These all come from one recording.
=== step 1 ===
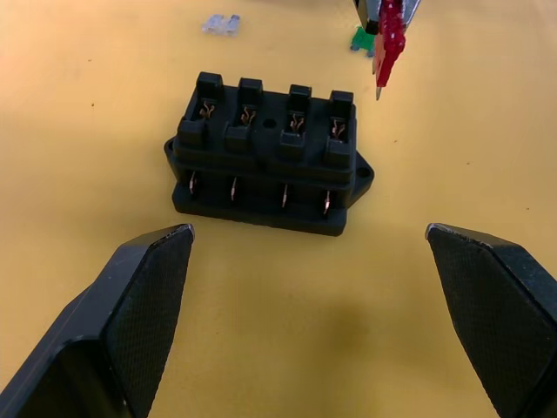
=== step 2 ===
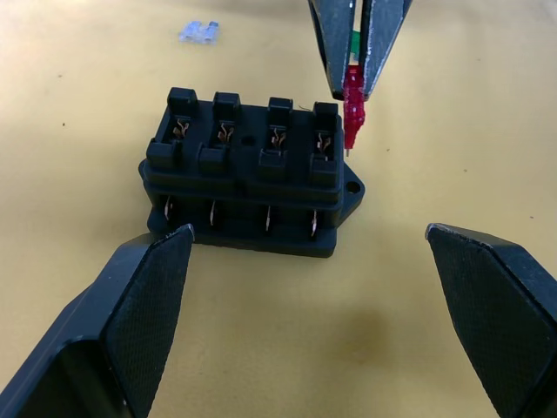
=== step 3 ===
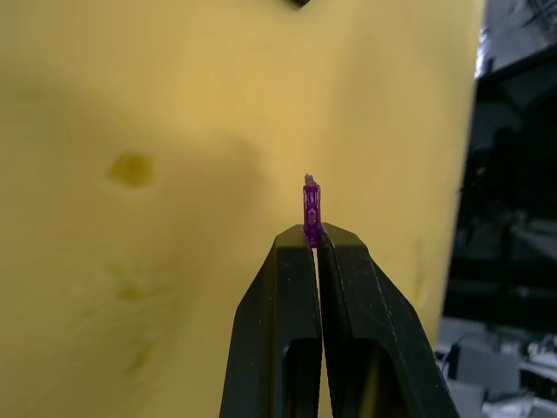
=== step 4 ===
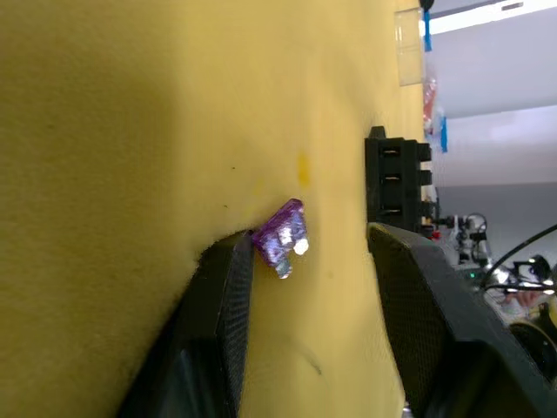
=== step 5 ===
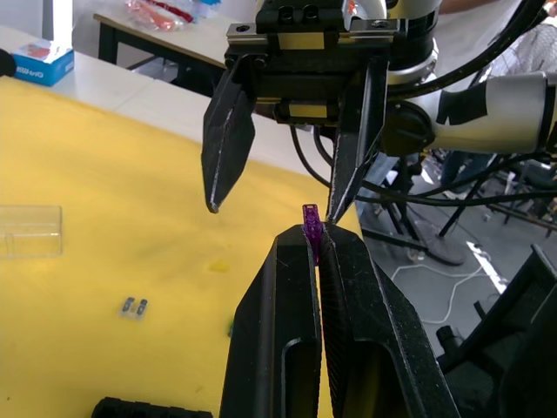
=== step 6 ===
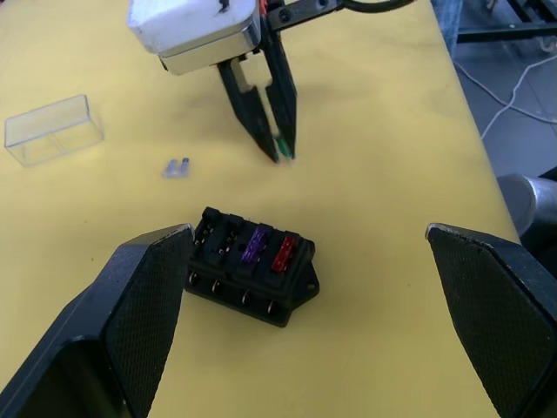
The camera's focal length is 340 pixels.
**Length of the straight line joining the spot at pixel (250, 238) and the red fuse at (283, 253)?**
2.1 cm

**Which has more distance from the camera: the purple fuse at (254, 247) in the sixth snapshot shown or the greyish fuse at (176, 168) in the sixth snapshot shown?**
the greyish fuse

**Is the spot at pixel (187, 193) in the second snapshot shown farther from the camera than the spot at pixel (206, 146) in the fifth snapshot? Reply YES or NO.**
NO

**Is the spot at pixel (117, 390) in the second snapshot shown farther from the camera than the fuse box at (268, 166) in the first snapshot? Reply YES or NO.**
NO

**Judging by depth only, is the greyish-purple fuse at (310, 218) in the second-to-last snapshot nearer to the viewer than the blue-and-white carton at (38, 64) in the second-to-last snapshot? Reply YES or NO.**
YES

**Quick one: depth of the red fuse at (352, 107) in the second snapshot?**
9.0 cm

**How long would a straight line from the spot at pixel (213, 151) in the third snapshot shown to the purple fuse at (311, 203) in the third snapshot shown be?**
4.4 cm

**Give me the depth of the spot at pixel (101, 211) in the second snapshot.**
13.4 cm

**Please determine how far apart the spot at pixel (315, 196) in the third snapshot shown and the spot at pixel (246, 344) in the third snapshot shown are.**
4.6 cm

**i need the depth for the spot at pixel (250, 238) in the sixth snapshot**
18.6 cm

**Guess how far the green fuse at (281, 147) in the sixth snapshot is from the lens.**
24.4 cm

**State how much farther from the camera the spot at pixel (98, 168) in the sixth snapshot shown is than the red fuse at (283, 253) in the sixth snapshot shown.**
9.4 cm

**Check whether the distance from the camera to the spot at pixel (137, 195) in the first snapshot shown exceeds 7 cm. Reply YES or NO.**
YES

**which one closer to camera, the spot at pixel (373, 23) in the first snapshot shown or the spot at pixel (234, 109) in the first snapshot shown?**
the spot at pixel (373, 23) in the first snapshot shown

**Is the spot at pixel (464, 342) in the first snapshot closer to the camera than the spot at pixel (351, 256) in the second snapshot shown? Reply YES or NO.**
YES

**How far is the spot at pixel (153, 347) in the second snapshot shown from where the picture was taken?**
7.4 cm

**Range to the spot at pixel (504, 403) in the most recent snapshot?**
6.8 cm

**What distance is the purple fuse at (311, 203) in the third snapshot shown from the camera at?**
9.4 cm

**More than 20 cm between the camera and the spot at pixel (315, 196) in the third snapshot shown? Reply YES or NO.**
NO

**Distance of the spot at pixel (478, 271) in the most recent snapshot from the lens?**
7.7 cm

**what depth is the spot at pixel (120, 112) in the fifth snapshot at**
52.3 cm

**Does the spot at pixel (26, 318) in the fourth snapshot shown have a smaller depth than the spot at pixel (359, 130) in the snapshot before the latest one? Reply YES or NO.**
YES

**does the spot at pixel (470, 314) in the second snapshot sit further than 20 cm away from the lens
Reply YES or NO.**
NO

